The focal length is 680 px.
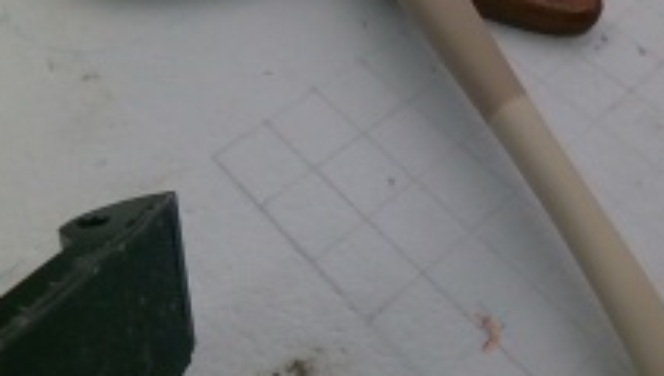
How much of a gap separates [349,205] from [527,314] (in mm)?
60

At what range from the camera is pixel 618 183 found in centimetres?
19.8

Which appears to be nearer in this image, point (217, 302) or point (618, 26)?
point (217, 302)

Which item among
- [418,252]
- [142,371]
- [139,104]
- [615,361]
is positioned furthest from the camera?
[139,104]

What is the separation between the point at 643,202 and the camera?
194 millimetres

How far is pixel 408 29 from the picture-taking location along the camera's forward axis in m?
0.239

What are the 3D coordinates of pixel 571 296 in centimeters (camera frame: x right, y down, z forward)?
(6.6, 3.0, 17.9)

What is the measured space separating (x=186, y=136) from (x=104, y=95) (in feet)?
0.107

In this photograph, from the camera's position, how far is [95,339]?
7.5 cm

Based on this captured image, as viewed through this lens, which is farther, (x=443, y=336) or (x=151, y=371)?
(x=443, y=336)

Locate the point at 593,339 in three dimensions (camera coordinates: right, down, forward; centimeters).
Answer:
(6.9, 4.1, 17.2)

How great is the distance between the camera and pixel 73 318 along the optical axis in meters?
0.071

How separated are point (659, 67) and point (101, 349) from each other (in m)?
0.209

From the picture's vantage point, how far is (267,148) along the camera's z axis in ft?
0.704

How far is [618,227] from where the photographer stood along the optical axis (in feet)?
0.622

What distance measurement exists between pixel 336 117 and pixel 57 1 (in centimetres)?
11.2

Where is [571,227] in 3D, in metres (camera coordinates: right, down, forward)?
(0.063, 0.010, 0.170)

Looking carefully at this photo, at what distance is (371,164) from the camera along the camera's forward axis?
0.685 ft

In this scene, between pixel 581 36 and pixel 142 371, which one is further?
pixel 581 36

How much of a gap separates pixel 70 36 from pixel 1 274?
0.089m

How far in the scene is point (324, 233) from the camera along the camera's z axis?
197mm

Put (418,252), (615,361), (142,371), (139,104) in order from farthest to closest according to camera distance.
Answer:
(139,104) > (418,252) > (615,361) > (142,371)

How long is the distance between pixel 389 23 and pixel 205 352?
0.421 ft
